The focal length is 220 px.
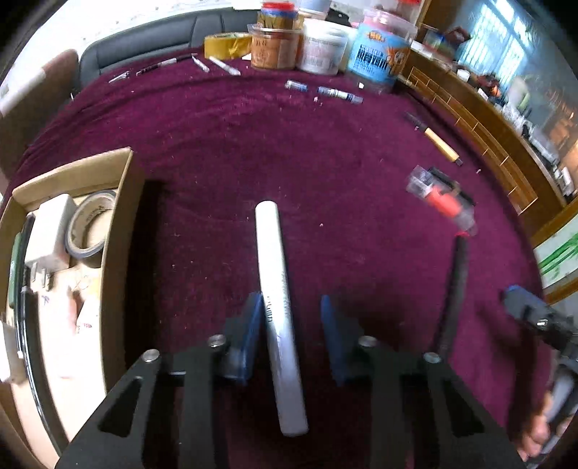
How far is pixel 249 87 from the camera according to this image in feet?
0.819

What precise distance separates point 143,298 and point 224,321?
5.5cm

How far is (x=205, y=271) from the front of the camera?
0.431 feet

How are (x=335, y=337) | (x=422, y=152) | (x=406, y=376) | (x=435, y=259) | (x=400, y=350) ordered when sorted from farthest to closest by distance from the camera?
(x=422, y=152), (x=435, y=259), (x=400, y=350), (x=335, y=337), (x=406, y=376)

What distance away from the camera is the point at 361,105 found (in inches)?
10.69

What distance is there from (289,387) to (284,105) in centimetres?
27.9

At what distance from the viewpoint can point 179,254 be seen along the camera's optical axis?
0.133 metres

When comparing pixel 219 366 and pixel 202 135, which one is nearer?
pixel 219 366

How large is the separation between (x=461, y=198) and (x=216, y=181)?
254 millimetres

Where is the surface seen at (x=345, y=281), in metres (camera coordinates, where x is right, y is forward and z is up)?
(0.036, 0.143, -0.024)

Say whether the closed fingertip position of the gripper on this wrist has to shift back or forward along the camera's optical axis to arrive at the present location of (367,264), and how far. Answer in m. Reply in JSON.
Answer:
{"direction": "forward", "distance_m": 0.021}

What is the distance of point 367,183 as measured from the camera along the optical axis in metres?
0.189

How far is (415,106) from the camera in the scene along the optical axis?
12.08 inches

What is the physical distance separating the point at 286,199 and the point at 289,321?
9.0 cm

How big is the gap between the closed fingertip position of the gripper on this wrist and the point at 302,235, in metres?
0.048

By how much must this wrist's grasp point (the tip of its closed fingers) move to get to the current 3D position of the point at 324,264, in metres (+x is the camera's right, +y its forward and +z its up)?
(0.023, 0.015, 0.021)

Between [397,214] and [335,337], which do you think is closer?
[335,337]

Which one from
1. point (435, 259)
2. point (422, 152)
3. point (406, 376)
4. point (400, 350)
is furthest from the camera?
point (422, 152)

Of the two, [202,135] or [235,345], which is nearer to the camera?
[235,345]

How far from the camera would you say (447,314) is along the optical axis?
140mm

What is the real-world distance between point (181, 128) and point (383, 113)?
0.924 ft

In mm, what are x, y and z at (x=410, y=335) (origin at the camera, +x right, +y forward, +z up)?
(85, 130, -64)

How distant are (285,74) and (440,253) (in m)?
0.343

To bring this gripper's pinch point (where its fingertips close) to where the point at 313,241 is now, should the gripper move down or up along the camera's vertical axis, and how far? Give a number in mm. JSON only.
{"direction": "up", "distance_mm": 37}

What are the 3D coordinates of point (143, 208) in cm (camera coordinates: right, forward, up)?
(-11.3, 14.4, 2.8)

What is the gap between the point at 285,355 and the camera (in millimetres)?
106

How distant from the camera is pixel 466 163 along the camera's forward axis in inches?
10.44
